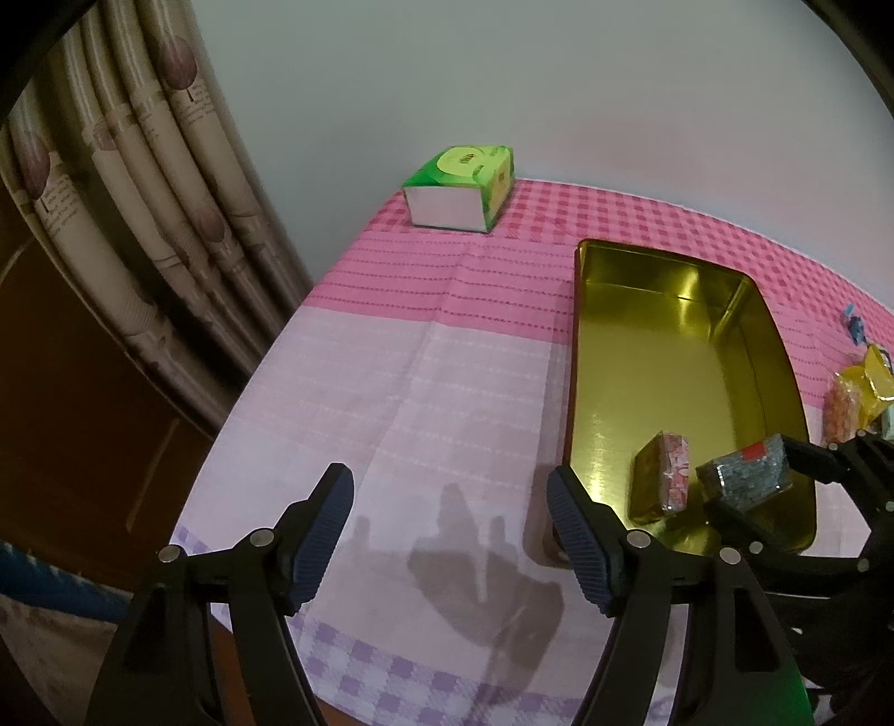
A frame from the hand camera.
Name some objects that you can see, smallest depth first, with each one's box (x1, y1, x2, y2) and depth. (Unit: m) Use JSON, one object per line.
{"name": "gold metal tray", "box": [564, 240, 816, 553], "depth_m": 0.231}
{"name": "green tissue pack", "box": [403, 146, 514, 232], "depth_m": 0.315}

